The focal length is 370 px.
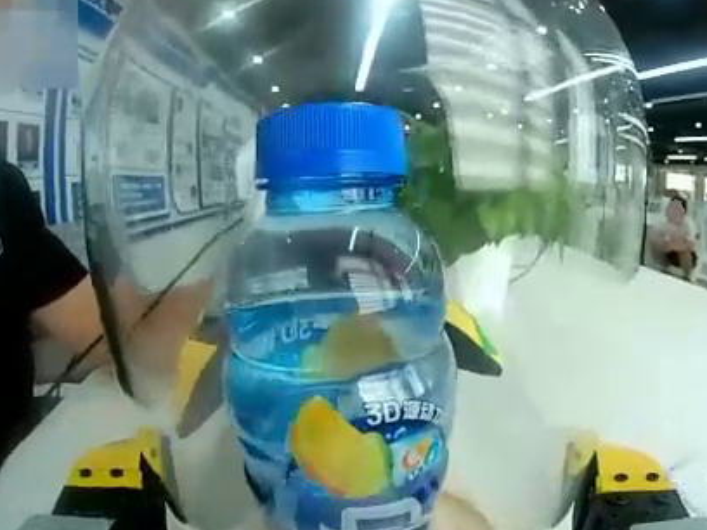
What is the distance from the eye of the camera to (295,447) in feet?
0.257

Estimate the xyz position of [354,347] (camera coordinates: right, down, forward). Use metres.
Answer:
(0.000, 0.018, 0.081)

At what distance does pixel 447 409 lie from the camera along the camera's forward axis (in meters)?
0.091

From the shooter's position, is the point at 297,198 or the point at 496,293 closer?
the point at 297,198

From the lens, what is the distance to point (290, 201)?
0.084 meters

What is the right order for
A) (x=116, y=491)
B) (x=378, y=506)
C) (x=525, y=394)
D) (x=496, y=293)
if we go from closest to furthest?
(x=116, y=491) < (x=378, y=506) < (x=525, y=394) < (x=496, y=293)

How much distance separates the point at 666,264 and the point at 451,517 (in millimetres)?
3959

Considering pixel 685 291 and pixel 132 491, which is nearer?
pixel 132 491

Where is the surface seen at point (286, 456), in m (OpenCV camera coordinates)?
(-0.017, 0.047, 0.080)

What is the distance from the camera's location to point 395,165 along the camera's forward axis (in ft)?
0.283

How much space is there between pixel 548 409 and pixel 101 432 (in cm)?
43.8

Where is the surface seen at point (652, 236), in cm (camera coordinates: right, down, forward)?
(302.6, -30.5, 281.2)

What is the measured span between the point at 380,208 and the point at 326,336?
1.31 inches

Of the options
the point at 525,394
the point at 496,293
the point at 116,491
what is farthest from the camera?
the point at 496,293

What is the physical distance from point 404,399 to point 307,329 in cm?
2.8

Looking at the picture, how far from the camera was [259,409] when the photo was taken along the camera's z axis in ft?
0.273

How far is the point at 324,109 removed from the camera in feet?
0.260

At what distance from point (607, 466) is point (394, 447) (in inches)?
2.34

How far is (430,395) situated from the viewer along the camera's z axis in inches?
3.34

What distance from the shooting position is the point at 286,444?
0.079 m

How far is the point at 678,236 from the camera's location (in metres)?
2.540

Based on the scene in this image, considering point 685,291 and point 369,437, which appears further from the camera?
point 685,291

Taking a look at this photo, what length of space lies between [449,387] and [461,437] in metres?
0.229
